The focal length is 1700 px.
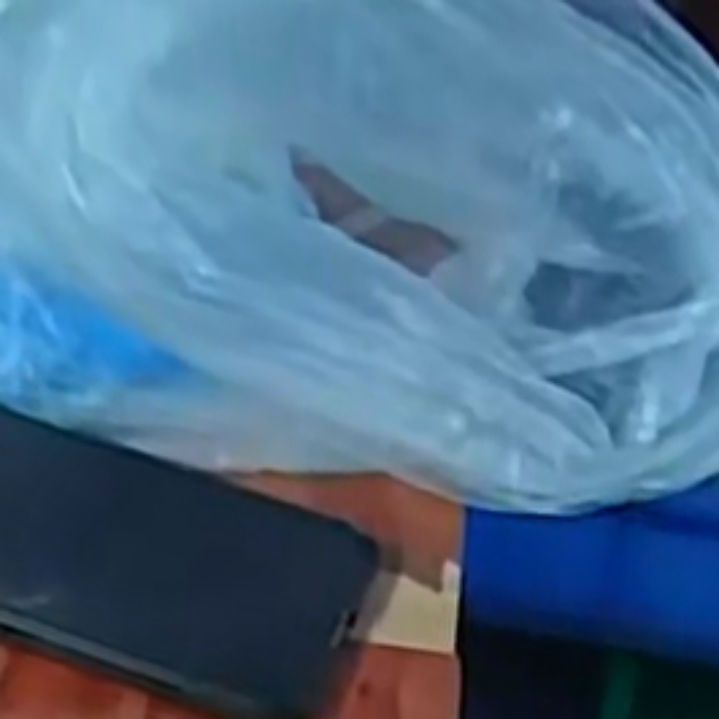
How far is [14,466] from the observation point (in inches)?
20.22

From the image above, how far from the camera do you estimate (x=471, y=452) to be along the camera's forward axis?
0.47 m

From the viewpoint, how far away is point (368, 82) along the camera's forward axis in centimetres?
51.9

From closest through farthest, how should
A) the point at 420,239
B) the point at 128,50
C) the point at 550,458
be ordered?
the point at 128,50, the point at 550,458, the point at 420,239

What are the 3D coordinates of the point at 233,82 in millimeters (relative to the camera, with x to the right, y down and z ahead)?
(-36, -80, 496)

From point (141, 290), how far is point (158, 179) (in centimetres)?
3.1

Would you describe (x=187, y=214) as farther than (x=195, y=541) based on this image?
No

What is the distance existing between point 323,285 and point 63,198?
7.4 centimetres

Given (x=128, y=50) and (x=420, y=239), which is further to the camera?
(x=420, y=239)

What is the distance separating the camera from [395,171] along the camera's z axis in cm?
53.9

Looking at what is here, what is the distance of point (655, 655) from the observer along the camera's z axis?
3.095 ft

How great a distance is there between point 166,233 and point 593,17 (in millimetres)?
171

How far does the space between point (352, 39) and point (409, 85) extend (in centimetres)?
2.6

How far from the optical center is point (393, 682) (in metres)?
0.45

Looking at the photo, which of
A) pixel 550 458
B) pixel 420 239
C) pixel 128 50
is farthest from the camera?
pixel 420 239

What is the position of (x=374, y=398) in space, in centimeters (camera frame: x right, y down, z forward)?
(0.4, 1.1, 46.4)

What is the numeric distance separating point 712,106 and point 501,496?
0.478ft

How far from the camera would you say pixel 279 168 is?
526mm

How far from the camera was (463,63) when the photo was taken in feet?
1.72

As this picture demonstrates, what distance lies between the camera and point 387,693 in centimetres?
44.1

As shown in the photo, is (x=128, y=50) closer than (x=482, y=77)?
Yes

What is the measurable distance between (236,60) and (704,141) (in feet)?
0.49

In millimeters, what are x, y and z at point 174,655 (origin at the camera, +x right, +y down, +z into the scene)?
(-54, 86, 490)
